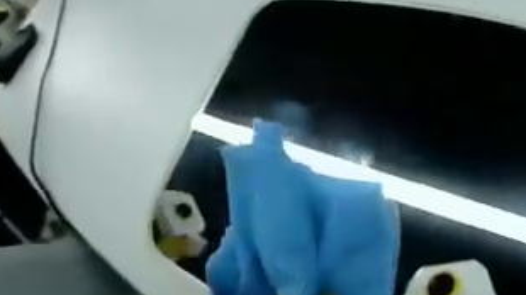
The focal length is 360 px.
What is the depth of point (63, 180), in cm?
23.8
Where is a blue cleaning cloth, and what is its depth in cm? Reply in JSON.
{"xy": [309, 238], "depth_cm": 11.5}
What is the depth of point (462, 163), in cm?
12.8
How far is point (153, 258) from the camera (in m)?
0.174
